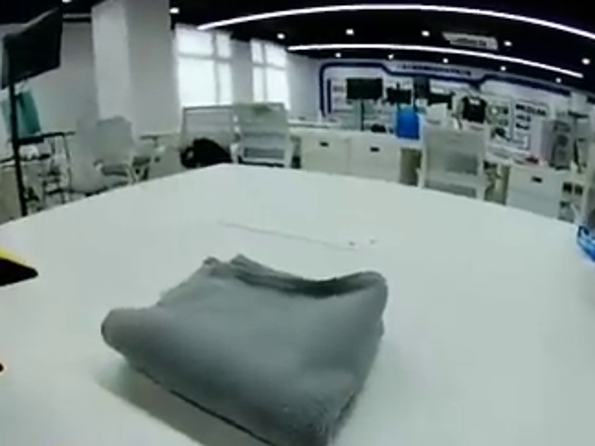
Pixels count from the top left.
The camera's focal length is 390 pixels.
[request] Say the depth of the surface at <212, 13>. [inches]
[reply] Depth: 216.7 in.
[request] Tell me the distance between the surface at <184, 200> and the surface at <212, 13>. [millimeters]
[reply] Roughly 5820 mm in a straight line.
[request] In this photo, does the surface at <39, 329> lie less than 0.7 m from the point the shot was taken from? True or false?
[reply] true
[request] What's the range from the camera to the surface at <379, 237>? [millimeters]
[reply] Around 637 mm.
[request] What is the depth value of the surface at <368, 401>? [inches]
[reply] Roughly 10.5 in.
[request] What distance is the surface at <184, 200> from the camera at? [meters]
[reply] Close to 0.829 m.
